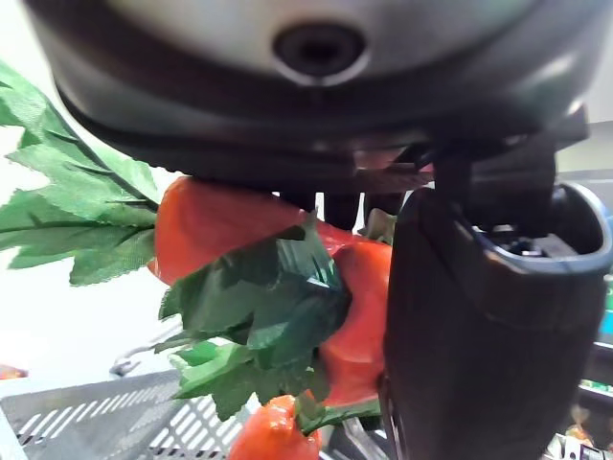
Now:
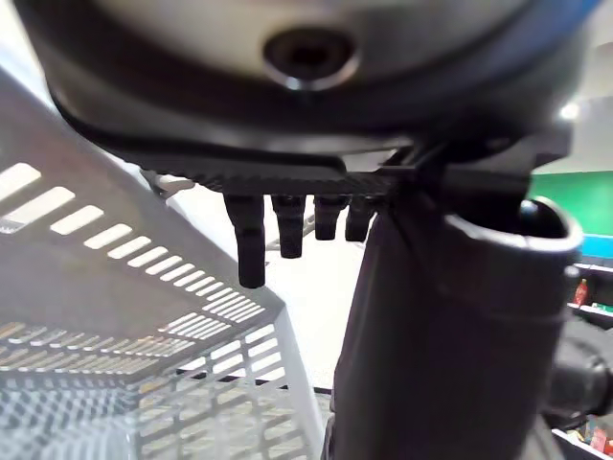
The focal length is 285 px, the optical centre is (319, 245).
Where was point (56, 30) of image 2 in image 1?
on the gripper
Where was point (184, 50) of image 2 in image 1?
on the gripper
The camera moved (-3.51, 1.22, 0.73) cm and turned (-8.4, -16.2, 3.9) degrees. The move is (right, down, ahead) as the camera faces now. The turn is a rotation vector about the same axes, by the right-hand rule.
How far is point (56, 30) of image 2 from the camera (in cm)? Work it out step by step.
Same point in image 1: it moves with the camera, so can't triangulate
Depth by eye ≈ 3.7 cm
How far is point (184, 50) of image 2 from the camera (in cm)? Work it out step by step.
Same point in image 1: it moves with the camera, so can't triangulate
Depth by eye ≈ 4.0 cm
